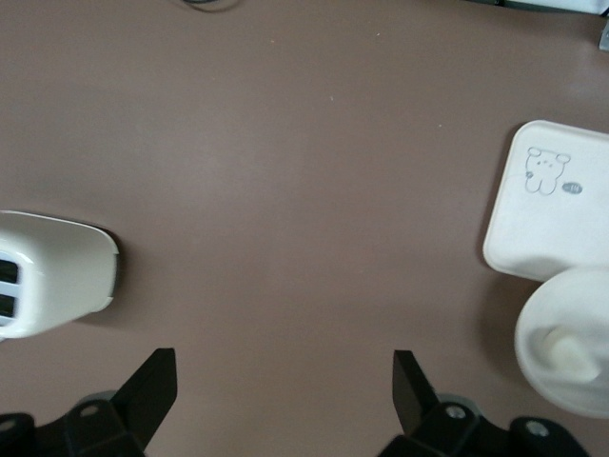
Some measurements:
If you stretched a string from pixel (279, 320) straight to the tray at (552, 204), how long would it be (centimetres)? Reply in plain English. The distance of pixel (279, 320) from the tray at (552, 204) is about 43.5 centimetres.
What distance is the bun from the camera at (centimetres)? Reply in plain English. This image doesn't seem to have a bun in it.
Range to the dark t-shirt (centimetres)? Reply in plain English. This image doesn't seem to have a dark t-shirt in it.
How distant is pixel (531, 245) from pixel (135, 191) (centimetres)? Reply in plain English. The distance from pixel (135, 191) to pixel (531, 245) is 60.0 centimetres.
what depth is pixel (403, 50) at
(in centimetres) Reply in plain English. Seen from the camera, pixel (403, 50) lies at a depth of 53.0 centimetres.
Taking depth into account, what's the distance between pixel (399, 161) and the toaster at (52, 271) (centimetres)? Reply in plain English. Measured in 3D, the distance from pixel (399, 161) to the toaster at (52, 271) is 47.8 centimetres.
